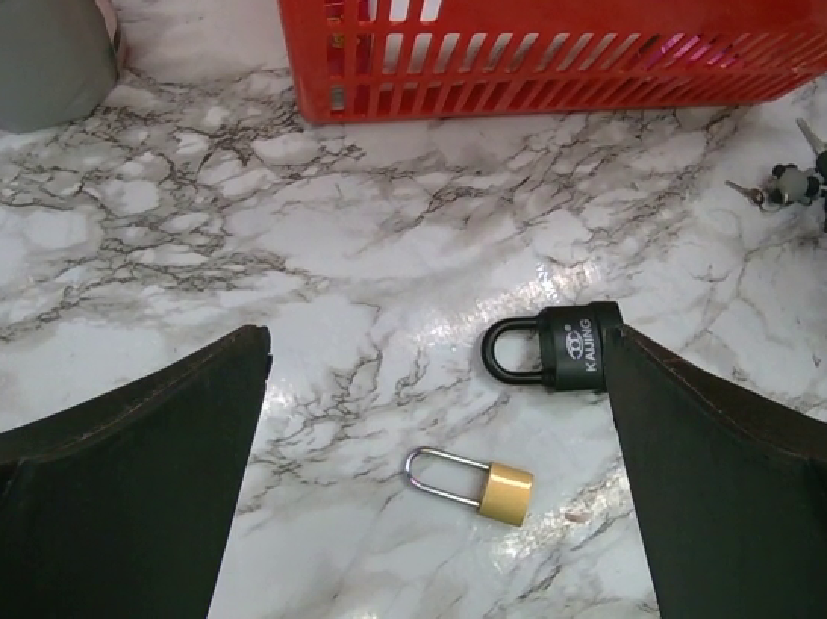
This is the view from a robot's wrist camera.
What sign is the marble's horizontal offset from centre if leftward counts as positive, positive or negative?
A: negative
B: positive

B: positive

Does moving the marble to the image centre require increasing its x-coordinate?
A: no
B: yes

B: yes

